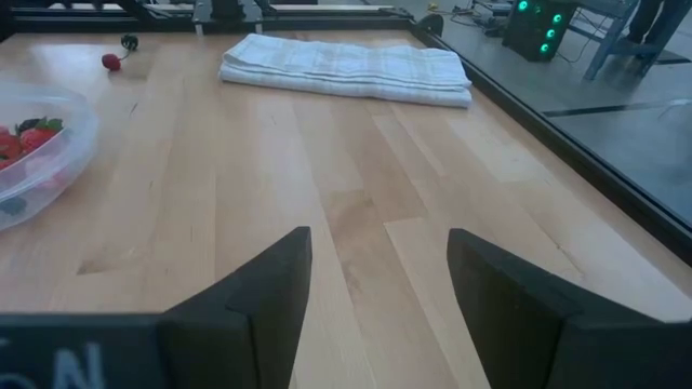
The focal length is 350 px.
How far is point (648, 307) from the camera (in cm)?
25.8
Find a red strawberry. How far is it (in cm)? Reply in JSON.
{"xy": [35, 136], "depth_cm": 29.9}
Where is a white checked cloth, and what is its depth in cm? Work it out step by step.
Location: (402, 74)
Endpoints: (223, 55), (469, 80)
Span in the image = sqrt((469 - 223)^2 + (80 - 55)^2) = 247 px
Real span ≈ 35.2 cm
Depth = focal length * real span / span in the image = 350 * 35.2 / 247 = 49.9 cm
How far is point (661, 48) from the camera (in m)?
2.94
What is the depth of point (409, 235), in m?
0.30
